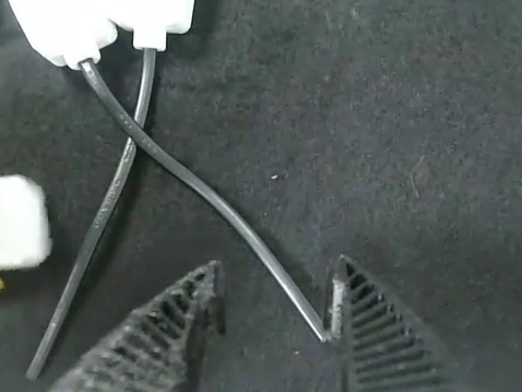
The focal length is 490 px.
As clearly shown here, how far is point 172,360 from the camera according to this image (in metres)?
0.094

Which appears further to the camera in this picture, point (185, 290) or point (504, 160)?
point (504, 160)

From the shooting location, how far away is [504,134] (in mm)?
175

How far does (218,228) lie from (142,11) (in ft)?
0.263

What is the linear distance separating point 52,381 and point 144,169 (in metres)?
0.085

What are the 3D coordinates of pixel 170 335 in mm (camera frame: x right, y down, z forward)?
(-19, 29, 101)

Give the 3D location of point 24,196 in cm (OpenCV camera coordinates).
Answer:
(-8.3, 0.0, 17.6)

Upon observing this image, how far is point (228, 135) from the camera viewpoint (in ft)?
0.601

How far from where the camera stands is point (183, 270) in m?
0.180

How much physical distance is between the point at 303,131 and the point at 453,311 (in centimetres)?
8.2

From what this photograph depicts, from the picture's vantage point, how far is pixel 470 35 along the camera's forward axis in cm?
18.0

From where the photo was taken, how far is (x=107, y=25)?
0.579 ft

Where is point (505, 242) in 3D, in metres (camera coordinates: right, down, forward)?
(0.085, 0.016, 0.172)

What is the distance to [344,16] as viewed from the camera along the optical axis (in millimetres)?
184

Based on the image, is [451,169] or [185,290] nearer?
[185,290]

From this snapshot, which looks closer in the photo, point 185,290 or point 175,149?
point 185,290

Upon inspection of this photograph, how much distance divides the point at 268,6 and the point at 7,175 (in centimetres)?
11.6

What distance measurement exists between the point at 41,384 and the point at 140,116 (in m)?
0.105

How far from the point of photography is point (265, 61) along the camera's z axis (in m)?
0.185

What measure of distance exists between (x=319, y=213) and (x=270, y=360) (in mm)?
55

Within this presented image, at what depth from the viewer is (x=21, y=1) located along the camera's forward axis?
174mm
